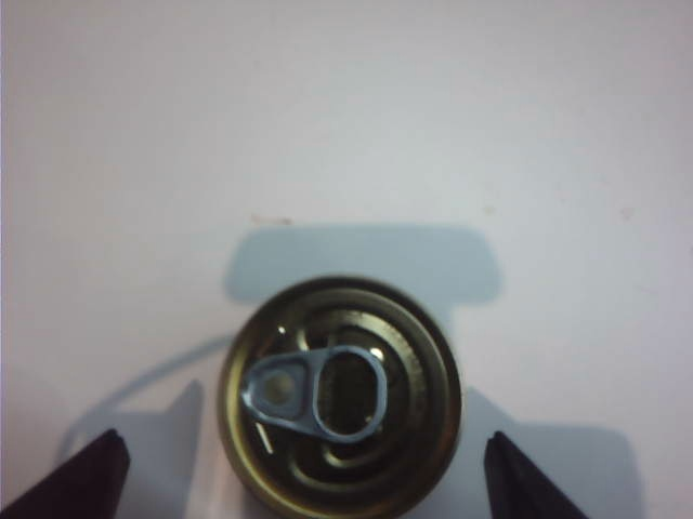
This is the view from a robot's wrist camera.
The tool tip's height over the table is 4.7 centimeters.
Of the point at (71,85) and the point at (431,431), the point at (431,431) is higher.
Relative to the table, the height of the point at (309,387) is 3.6 centimeters.
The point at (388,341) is 3.6 centimeters above the table.
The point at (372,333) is 3.6 centimeters above the table.
